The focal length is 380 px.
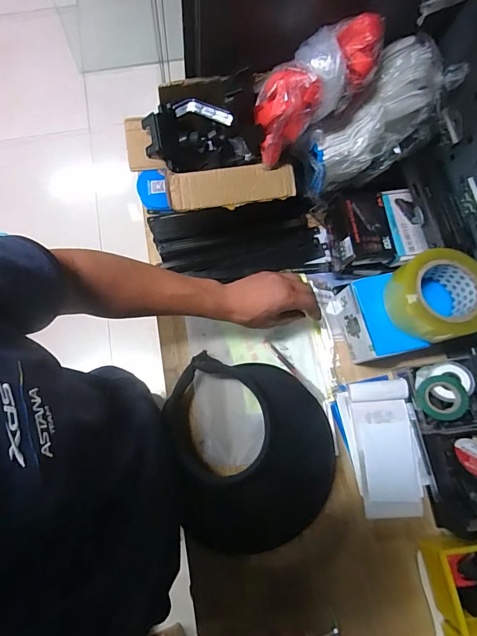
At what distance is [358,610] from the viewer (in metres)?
0.58

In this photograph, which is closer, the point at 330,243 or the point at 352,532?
the point at 352,532

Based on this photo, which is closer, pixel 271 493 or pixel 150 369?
pixel 271 493

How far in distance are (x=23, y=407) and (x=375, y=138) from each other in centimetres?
53.8

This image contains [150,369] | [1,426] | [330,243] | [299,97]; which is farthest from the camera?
[150,369]

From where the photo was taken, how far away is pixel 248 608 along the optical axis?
54.2 cm

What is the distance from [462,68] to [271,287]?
37.5cm

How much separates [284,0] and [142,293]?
44.0 centimetres

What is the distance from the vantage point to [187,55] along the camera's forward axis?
1.943ft

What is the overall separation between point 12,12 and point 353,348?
7.463 feet

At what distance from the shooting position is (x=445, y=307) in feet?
1.94

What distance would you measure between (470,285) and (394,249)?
4.63 inches

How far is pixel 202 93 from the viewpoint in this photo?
547 mm

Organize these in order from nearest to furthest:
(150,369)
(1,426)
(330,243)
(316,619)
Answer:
(1,426) < (316,619) < (330,243) < (150,369)

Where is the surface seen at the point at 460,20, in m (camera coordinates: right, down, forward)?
(0.281, -0.381, 0.508)

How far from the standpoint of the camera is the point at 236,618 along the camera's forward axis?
1.760 ft

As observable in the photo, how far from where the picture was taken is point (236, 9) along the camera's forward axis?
52.1cm

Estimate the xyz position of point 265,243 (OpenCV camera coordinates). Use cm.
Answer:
(4.4, -13.1, 67.1)

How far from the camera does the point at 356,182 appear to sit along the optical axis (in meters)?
0.63

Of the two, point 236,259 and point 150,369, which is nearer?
point 236,259

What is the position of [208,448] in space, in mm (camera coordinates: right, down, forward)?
(-50, 203, 601)

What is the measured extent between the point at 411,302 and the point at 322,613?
446 millimetres

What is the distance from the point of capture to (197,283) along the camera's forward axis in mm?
523
